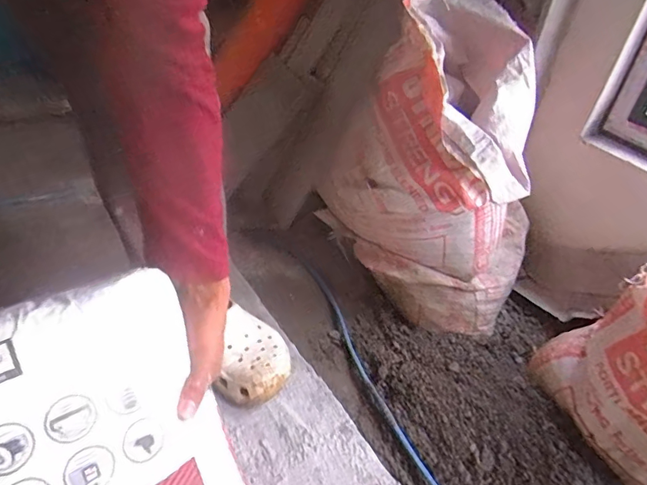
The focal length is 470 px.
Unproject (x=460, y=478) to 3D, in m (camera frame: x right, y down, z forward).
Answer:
(0.178, 0.304, 0.603)

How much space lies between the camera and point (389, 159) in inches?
27.06

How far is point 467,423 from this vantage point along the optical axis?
0.637 m

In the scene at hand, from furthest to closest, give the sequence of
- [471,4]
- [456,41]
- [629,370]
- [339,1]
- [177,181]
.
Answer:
[339,1] → [456,41] → [471,4] → [629,370] → [177,181]

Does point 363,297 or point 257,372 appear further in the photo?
point 363,297

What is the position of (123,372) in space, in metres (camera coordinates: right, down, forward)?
(-0.166, 0.108, 0.407)

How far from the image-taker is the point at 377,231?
764mm

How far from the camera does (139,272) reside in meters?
0.442

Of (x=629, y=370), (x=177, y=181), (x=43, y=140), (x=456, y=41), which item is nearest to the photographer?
(x=177, y=181)

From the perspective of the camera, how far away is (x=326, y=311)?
83.3 cm

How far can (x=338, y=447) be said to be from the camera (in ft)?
2.026

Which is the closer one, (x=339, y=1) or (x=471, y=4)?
(x=471, y=4)

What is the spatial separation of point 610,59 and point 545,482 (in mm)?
605

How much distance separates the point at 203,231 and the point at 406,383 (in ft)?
1.328

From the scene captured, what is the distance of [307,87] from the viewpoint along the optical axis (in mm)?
969

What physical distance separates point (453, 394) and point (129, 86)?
1.852ft

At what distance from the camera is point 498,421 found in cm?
62.8

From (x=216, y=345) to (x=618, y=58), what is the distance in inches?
27.16

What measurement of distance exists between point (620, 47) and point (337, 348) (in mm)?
631

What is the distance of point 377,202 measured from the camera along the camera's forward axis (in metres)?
0.691

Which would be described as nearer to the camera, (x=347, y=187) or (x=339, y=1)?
(x=347, y=187)

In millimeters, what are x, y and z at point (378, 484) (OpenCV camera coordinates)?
(69, 298, 583)

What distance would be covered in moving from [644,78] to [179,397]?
767 mm
